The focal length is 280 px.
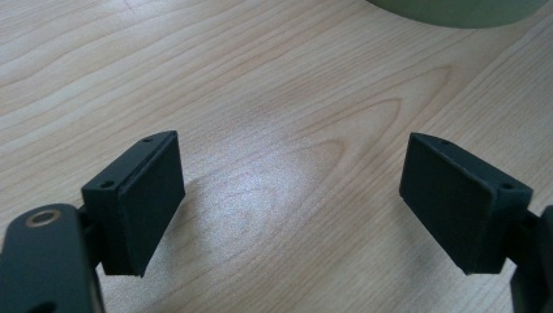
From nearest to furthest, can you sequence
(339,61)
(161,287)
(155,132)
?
(161,287), (155,132), (339,61)

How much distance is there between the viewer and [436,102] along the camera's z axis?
0.14 metres

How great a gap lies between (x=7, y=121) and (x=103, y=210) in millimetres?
97

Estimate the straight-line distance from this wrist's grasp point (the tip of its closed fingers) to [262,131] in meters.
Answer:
0.02

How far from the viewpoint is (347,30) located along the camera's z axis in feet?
0.51

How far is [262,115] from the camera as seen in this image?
0.13m

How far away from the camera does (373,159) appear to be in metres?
0.12

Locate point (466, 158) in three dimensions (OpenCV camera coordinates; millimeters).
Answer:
(51, 1, 76)

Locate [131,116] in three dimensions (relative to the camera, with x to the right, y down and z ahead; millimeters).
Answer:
(-63, -17, 122)

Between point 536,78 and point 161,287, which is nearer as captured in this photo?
point 161,287

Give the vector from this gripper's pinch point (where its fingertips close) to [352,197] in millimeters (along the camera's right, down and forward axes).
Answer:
(26, 21, 5)

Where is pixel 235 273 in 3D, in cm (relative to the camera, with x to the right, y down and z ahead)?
(-1.4, 4.0, 9.7)

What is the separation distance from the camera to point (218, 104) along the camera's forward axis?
0.419ft

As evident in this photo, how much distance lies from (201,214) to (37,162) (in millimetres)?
69

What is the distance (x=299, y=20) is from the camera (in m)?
0.16

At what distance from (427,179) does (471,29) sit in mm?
132

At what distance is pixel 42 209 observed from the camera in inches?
2.56

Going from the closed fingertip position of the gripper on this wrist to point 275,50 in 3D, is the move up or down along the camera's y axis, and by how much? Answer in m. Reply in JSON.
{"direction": "up", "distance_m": 0.050}

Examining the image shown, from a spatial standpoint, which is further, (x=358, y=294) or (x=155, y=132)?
(x=155, y=132)

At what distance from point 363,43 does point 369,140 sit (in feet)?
0.20

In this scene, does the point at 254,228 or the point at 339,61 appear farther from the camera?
the point at 339,61

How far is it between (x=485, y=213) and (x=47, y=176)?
0.14 meters

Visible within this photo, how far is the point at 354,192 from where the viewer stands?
0.371 ft

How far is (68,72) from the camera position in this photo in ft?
0.43

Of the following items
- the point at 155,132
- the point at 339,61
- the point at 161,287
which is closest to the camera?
the point at 161,287

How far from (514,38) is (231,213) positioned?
0.19 m

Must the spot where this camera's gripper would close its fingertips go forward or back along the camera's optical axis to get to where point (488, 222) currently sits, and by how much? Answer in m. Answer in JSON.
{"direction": "back", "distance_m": 0.043}
